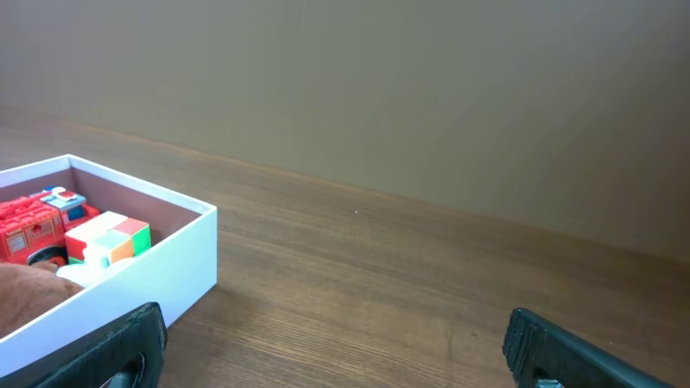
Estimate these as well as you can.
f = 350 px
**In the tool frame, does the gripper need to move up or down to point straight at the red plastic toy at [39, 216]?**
Down.

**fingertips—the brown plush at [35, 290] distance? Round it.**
24 centimetres.

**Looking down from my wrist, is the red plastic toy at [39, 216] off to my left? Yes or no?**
Yes.

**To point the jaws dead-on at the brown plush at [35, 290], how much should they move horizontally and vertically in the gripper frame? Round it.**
20 centimetres to the left / 8 centimetres down.

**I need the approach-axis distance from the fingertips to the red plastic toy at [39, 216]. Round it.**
19 centimetres.

